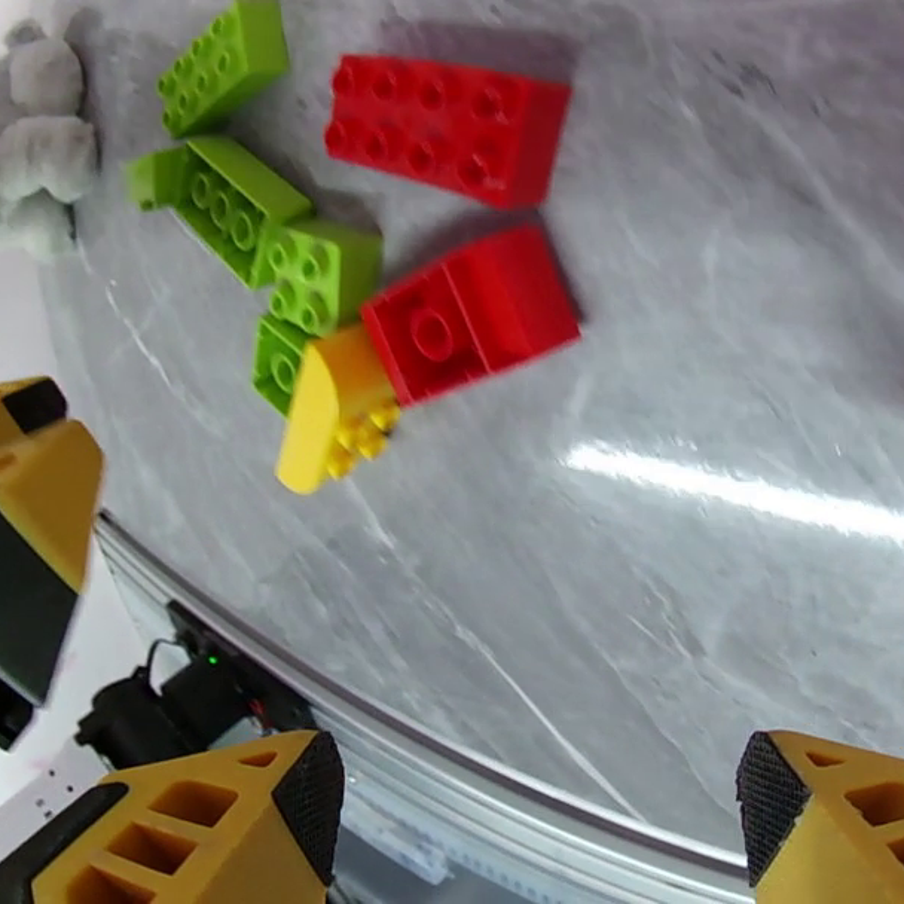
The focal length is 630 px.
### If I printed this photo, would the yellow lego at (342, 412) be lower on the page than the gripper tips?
no

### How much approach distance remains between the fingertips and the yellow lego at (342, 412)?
108 mm

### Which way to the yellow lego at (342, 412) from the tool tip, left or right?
left

